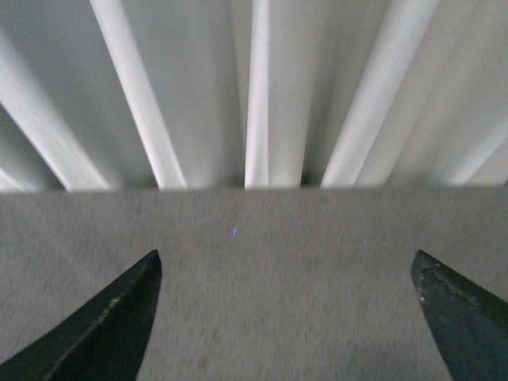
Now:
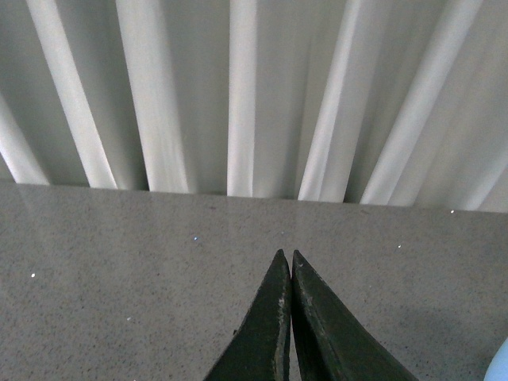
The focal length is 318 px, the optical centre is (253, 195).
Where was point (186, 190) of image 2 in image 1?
[107, 187]
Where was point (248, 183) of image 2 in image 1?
[177, 174]
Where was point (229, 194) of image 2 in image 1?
[160, 188]
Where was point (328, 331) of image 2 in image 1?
on the gripper
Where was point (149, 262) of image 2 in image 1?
[55, 300]
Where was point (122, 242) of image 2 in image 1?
[26, 272]
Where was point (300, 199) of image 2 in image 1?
[247, 186]
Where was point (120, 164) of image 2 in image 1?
[16, 165]
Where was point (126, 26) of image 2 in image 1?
out of view
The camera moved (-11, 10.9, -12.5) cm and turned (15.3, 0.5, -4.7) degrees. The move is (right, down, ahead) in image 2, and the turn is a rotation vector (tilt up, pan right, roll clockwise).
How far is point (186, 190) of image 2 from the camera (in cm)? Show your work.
Match in image 1: (107, 187)
Lens distortion: small
Without the rotation = (107, 187) rotated by (-15.3, -0.5, 4.7) degrees = (98, 261)
Parallax in x = 98 - 186 = -88 px
Pixels from centre = 98 - 253 = -155 px
Depth = (focal length * move right - pixels from centre * move ahead) / parallax = (318 * (-11) - (-155) * (-12.5)) / (-88) = (-3498 - 1937.5) / (-88) = -5435.5 / (-88) = 61.8 cm
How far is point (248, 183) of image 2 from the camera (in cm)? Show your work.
Match in image 1: (177, 174)
Lens distortion: small
Without the rotation = (177, 174) rotated by (-15.3, -0.5, 4.7) degrees = (171, 253)
Parallax in x = 171 - 248 = -77 px
Pixels from centre = 171 - 253 = -82 px
Depth = (focal length * move right - pixels from centre * move ahead) / parallax = (318 * (-11) - (-82) * (-12.5)) / (-77) = (-3498 - 1025) / (-77) = -4523 / (-77) = 58.7 cm
